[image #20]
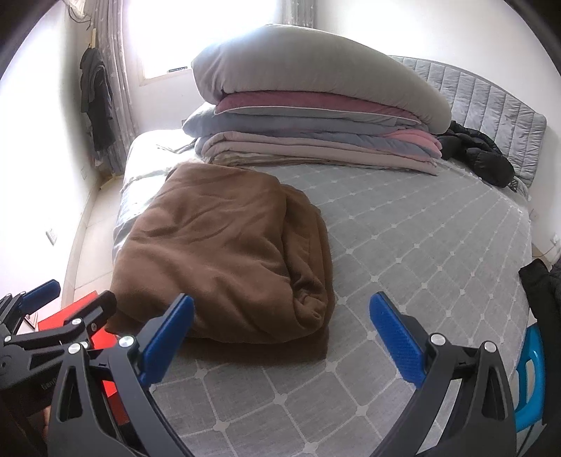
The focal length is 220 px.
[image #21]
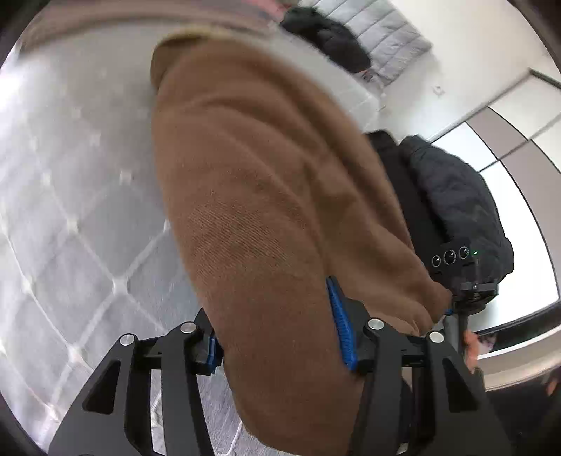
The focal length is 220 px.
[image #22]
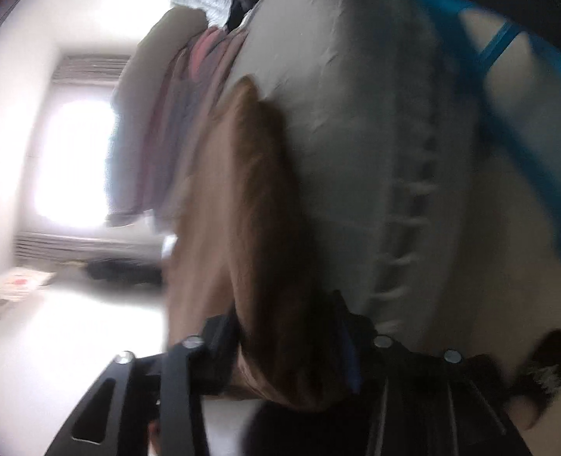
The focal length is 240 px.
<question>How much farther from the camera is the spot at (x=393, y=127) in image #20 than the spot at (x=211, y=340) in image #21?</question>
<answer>55.2 cm.</answer>
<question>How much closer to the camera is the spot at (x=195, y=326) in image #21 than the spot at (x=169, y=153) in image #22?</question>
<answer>76.3 cm.</answer>
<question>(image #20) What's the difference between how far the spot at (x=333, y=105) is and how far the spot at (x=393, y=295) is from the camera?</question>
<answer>32.2 cm.</answer>
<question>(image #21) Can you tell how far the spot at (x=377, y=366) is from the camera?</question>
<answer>5.4 cm.</answer>
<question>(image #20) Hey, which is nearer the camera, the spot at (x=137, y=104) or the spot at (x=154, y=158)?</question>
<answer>The spot at (x=154, y=158).</answer>
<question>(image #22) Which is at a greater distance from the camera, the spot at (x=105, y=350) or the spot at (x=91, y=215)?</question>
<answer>The spot at (x=91, y=215).</answer>
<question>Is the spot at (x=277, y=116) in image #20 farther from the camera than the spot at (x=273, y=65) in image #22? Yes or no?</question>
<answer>Yes.</answer>
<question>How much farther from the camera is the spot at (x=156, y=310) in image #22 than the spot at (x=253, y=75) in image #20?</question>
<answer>160.4 cm.</answer>
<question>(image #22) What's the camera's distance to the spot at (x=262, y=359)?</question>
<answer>9.5 cm.</answer>
